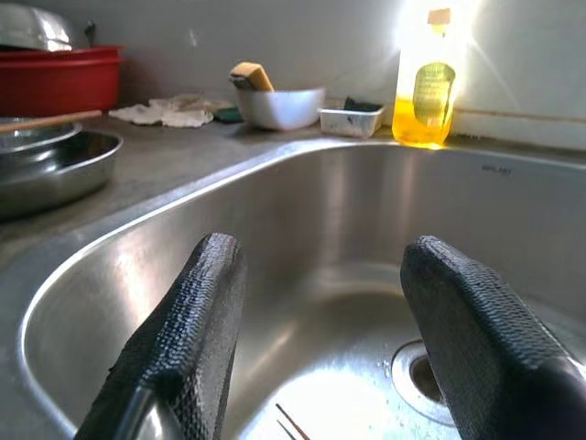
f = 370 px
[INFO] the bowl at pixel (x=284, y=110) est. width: 2.0 inches
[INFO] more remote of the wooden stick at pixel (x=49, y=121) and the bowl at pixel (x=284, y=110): The bowl
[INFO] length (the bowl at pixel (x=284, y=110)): 4.2 inches
